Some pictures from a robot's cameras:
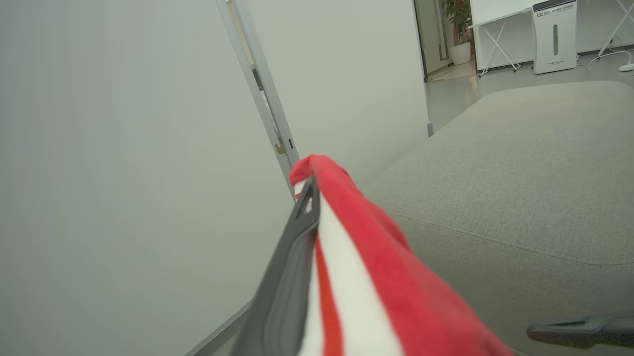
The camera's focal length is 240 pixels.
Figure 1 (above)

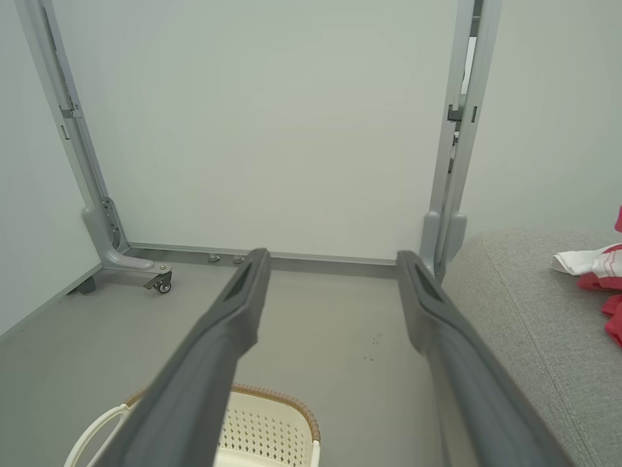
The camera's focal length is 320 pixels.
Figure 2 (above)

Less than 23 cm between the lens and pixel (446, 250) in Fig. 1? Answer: no
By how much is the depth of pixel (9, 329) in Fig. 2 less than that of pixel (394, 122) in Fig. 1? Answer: 49.2 cm
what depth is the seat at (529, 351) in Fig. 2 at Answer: approx. 31.0 cm
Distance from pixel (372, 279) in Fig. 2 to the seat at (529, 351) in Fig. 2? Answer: approx. 64.5 cm
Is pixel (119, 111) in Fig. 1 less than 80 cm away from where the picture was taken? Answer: yes
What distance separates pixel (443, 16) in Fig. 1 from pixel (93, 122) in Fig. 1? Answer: approx. 494.8 cm
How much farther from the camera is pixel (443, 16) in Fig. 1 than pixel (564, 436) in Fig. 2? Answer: 369.4 cm
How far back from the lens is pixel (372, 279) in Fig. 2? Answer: approx. 95.4 cm
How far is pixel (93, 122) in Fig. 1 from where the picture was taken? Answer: approx. 50.2 cm
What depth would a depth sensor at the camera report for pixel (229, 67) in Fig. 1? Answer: approx. 67.9 cm
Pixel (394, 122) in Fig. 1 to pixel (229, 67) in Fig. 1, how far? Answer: approx. 81.0 cm
